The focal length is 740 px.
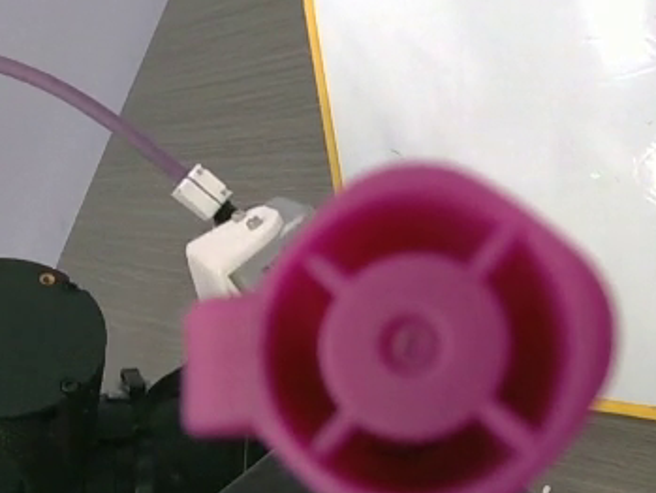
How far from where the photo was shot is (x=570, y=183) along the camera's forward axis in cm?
29.0

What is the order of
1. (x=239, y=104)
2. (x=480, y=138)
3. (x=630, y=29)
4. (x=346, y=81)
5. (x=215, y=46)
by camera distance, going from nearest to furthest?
(x=630, y=29) < (x=480, y=138) < (x=346, y=81) < (x=239, y=104) < (x=215, y=46)

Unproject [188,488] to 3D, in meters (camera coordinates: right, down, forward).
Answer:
(-0.049, 0.086, 0.261)

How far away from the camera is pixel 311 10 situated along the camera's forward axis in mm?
367

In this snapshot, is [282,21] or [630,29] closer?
[630,29]

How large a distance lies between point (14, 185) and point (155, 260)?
0.244 metres

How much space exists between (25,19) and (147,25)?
137 mm

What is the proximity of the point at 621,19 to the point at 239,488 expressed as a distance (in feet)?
0.761

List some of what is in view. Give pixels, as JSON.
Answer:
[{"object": "magenta plastic marker", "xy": [406, 349]}]

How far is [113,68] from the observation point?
34.22 inches

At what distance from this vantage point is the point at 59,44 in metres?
0.829

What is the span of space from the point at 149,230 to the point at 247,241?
0.421m

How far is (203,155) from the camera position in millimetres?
659

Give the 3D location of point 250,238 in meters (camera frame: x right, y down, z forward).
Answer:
(-0.027, -0.003, 0.270)

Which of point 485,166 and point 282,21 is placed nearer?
point 485,166

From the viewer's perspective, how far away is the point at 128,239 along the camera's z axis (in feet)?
2.260

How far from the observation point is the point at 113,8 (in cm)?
86.8

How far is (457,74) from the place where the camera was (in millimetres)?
314
